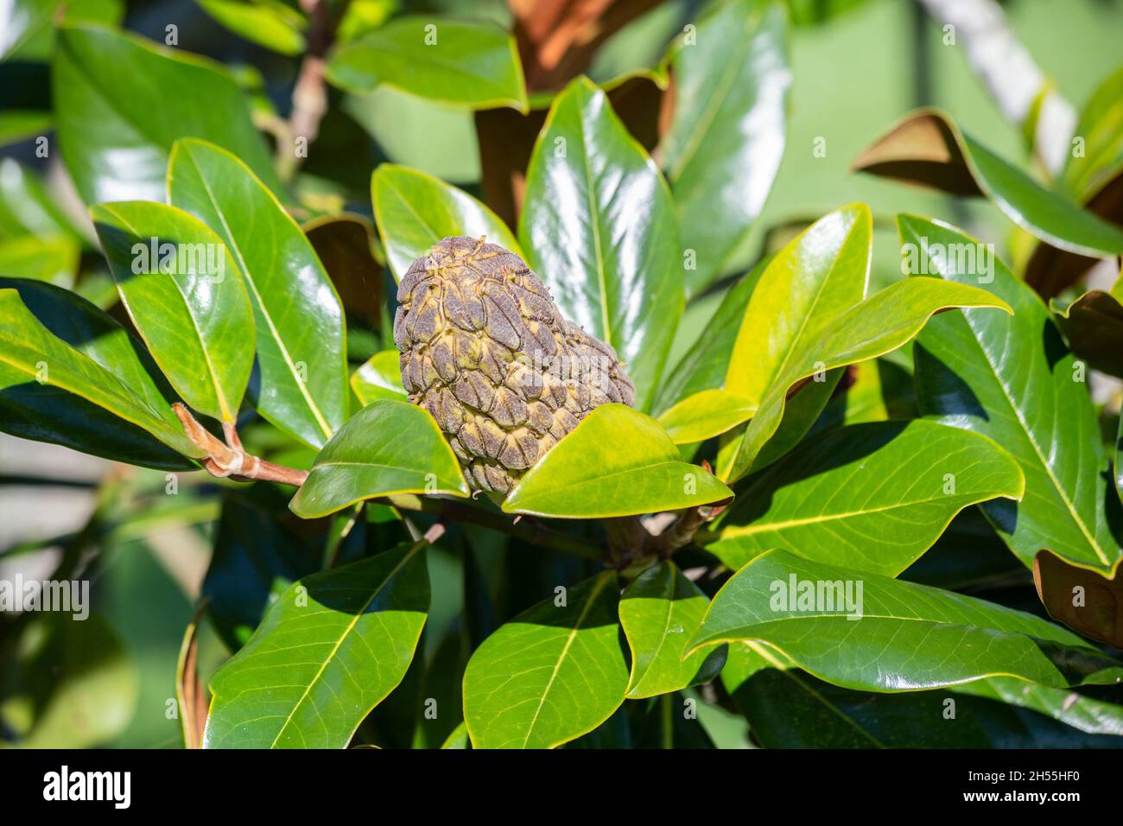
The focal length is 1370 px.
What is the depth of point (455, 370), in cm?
39.9
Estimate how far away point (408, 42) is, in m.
0.624
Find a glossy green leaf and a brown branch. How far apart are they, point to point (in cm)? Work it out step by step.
Glossy green leaf: at (605, 232), depth ≈ 50.6 cm
Brown branch: at (234, 454), depth ≈ 43.1 cm
Difference in the image plane ≈ 14.3 cm
Depth difference = 50.6 − 43.1 = 7.5 cm
Straight-line distance = √(difference in the image plane² + depth difference²) = √(14.3² + 7.5²) = 16.1 cm
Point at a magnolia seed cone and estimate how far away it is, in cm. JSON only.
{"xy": [498, 358], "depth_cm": 39.9}
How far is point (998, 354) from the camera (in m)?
0.467
